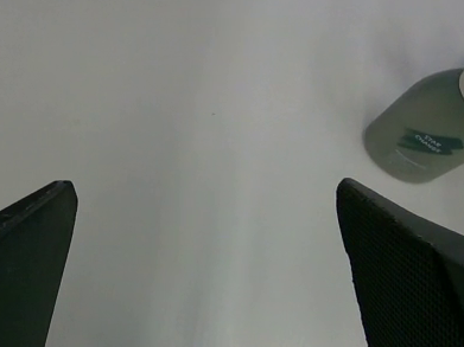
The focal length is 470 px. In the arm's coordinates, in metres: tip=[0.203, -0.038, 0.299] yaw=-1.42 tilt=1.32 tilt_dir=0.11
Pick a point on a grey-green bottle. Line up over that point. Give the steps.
Grey-green bottle: pixel (452, 116)
Spot straight below the gripper: (155, 293)
Error right in the picture: about 0.228 m
Error up in the picture: about 0.127 m
Picture right, in the arm's axes = (cos(yaw), sin(yaw)) = (cos(-1.42), sin(-1.42)) = (0.150, -0.989)
Picture up, in the arm's axes = (-sin(yaw), cos(yaw)) = (0.989, 0.150)
Move = error right * picture right + error up * picture up = 0.228 * (0.150, -0.989) + 0.127 * (0.989, 0.150) = (0.160, -0.206) m
Goal = tip + move = (0.203, -0.038) + (0.160, -0.206) = (0.363, -0.244) m
Distance to move = sqrt(0.160^2 + (-0.206)^2) = 0.261 m
Lined up already (within 0.02 m)? 0.261 >= 0.02, so no
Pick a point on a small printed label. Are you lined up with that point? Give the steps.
Small printed label: pixel (415, 140)
Spot straight below the gripper: (155, 293)
Error right in the picture: about 0.223 m
Error up in the picture: about 0.127 m
Picture right, in the arm's axes = (cos(yaw), sin(yaw)) = (cos(-1.42), sin(-1.42)) = (0.150, -0.989)
Picture up, in the arm's axes = (-sin(yaw), cos(yaw)) = (0.989, 0.150)
Move = error right * picture right + error up * picture up = 0.223 * (0.150, -0.989) + 0.127 * (0.989, 0.150) = (0.159, -0.201) m
Goal = tip + move = (0.203, -0.038) + (0.159, -0.201) = (0.362, -0.239) m
Distance to move = sqrt(0.159^2 + (-0.201)^2) = 0.256 m
Lined up (within 0.02 m)? 0.256 >= 0.02, so no
